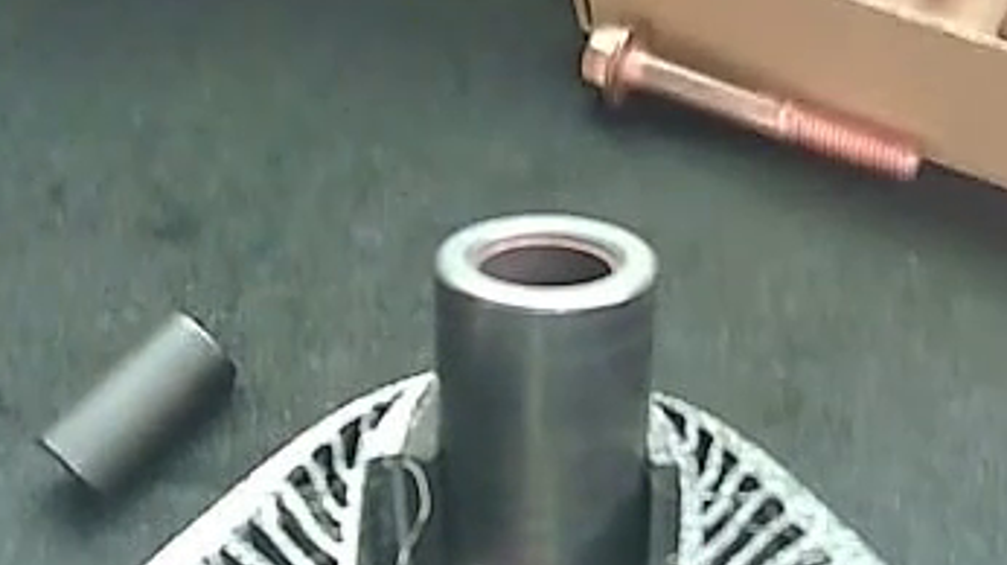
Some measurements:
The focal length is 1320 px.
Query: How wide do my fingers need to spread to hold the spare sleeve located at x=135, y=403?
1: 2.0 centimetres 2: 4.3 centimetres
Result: 1
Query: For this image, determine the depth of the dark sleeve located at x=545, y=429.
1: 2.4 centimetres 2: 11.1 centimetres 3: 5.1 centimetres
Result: 2
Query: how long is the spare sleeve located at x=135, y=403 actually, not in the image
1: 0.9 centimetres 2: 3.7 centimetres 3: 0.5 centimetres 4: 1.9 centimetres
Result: 2
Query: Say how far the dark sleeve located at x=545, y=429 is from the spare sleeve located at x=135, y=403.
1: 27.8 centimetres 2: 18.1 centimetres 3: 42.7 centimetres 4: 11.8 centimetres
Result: 2
